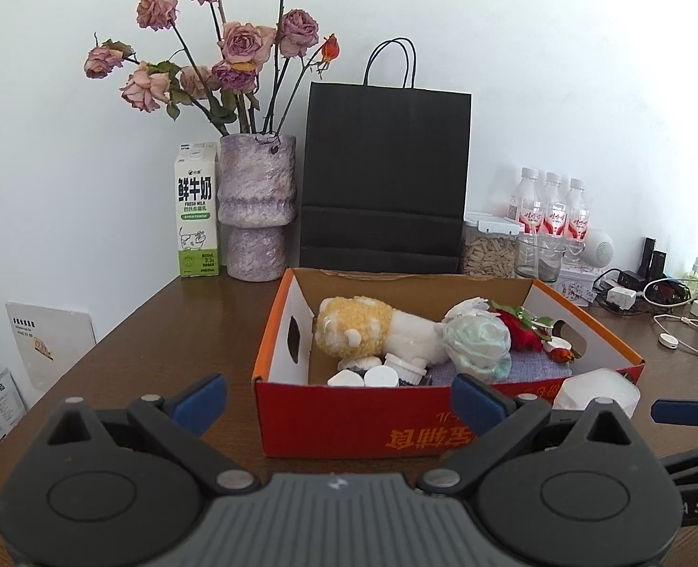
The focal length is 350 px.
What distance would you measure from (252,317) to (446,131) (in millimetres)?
394

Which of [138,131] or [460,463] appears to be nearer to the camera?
[460,463]

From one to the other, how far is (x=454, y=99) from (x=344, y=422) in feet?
1.58

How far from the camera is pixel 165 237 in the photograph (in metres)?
0.66

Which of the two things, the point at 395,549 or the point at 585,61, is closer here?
the point at 395,549

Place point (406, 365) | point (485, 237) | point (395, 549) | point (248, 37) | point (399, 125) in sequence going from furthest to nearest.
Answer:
point (485, 237) > point (399, 125) > point (248, 37) > point (406, 365) > point (395, 549)

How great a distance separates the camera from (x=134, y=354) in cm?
33.9

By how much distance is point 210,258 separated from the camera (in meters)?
0.58

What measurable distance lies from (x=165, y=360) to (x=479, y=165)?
61.2cm

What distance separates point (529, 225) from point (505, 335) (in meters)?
0.39

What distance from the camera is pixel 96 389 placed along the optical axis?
0.27 meters

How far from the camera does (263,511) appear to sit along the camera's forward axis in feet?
0.16

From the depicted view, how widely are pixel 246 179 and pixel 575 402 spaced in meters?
0.50

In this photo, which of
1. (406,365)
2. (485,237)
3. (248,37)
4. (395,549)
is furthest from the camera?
(485,237)

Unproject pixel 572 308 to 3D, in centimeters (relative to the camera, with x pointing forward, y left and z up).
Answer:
(35.2, -26.2, -2.8)

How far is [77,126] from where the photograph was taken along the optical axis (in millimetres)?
575

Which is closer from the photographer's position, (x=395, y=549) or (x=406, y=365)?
(x=395, y=549)

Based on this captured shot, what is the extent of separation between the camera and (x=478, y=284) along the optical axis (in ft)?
1.43

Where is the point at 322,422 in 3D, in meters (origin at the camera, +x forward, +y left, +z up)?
(0.214, 0.017, -0.090)

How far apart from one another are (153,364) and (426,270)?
16.61 inches

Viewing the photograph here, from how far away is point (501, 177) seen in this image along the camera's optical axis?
623mm

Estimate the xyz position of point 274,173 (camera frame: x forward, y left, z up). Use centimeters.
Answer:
(51.6, 11.4, 17.0)

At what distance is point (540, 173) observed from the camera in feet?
1.98
